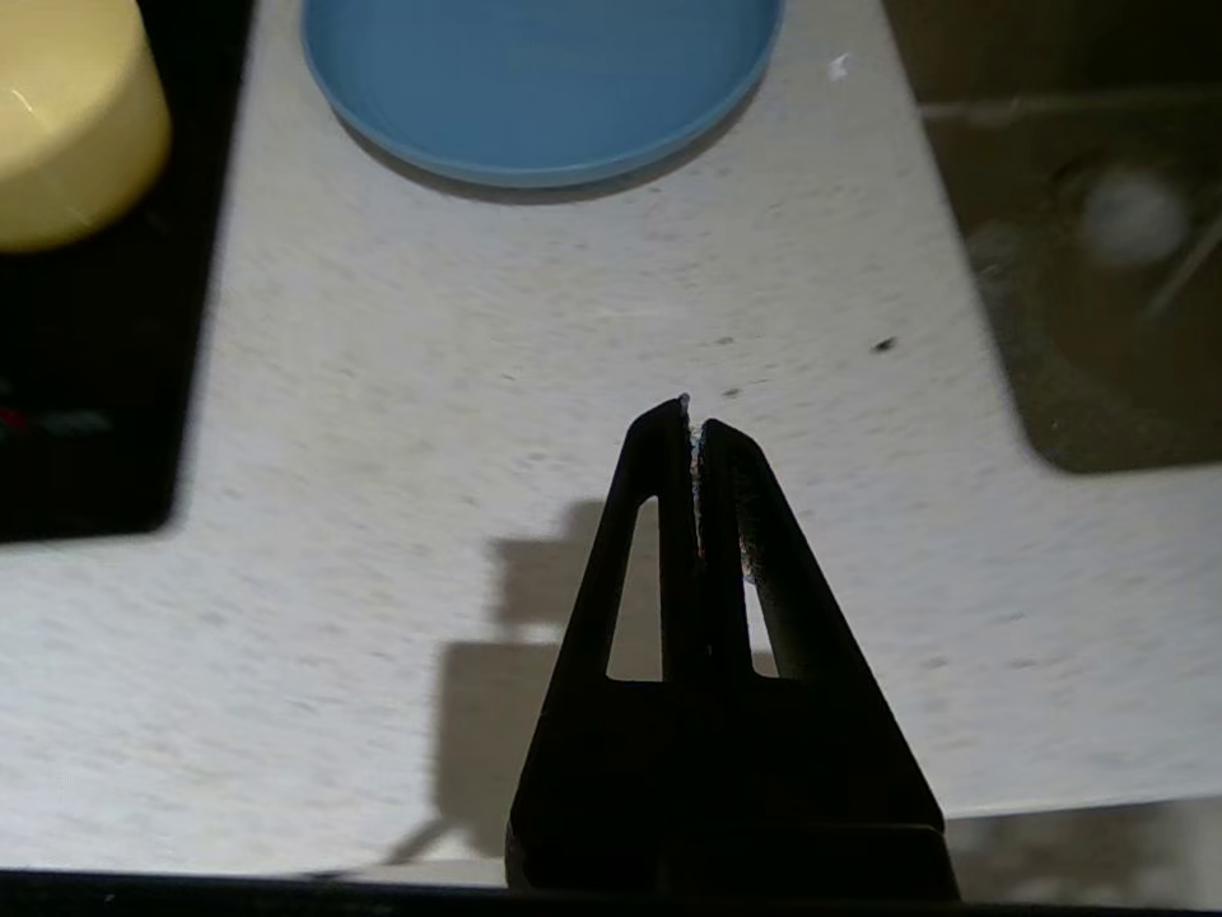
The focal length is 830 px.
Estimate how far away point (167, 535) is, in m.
0.28
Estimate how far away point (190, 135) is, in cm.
33.9
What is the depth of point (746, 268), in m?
0.32
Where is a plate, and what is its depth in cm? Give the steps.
Location: (540, 77)
Opposite edges: (323, 95), (751, 95)
Span in pixels = 751 - 323 = 428 px
Actual span ≈ 16.9 cm
Depth = focal length * actual span / span in pixels = 830 * 16.9 / 428 = 32.8 cm
